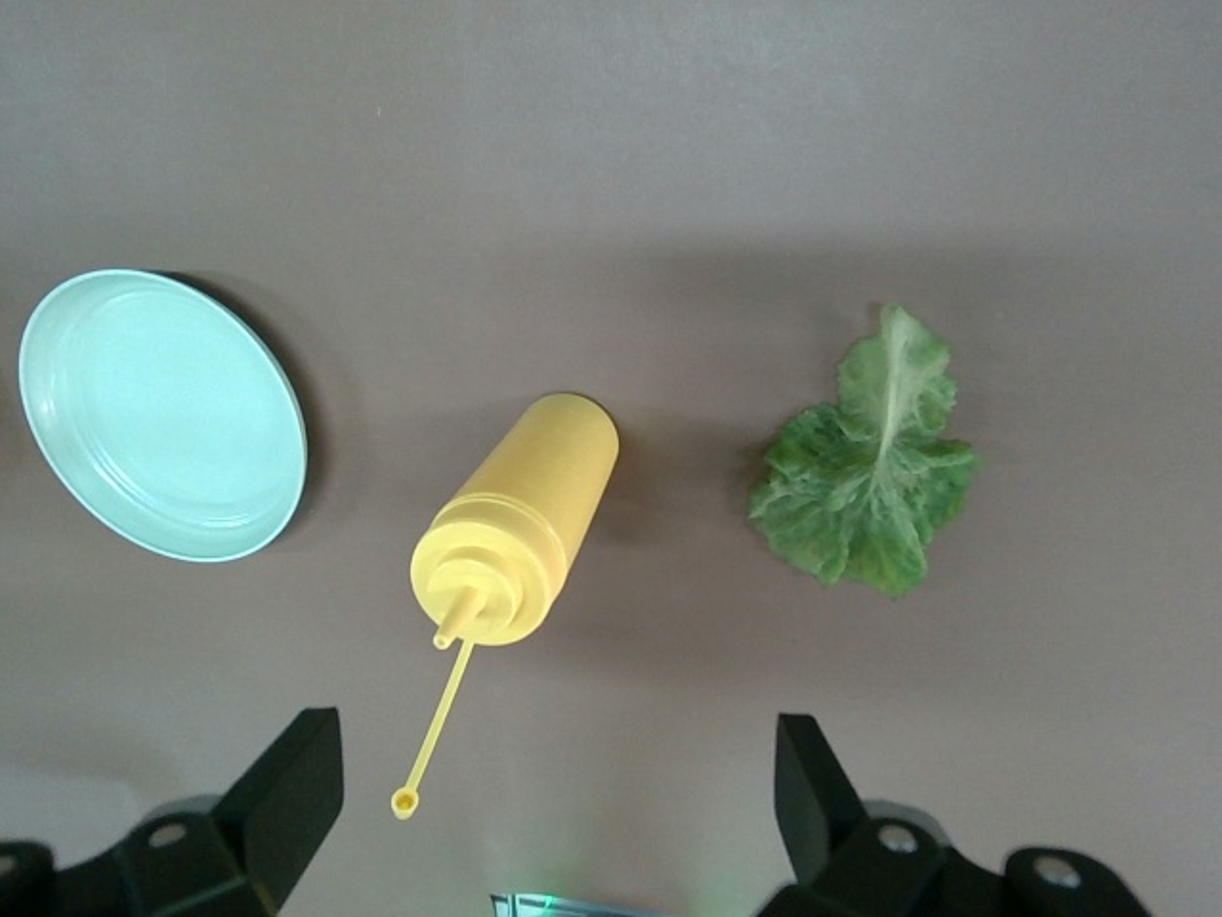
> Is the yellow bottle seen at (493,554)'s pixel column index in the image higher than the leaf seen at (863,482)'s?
no
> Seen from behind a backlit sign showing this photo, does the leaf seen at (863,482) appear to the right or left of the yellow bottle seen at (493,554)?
left
